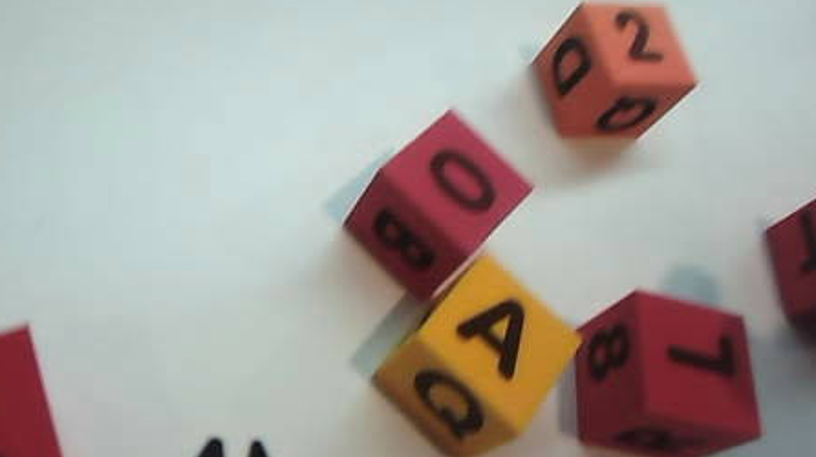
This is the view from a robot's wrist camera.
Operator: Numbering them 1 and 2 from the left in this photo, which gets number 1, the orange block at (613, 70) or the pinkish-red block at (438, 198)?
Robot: the pinkish-red block
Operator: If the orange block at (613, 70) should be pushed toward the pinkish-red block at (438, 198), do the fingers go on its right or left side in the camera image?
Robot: right
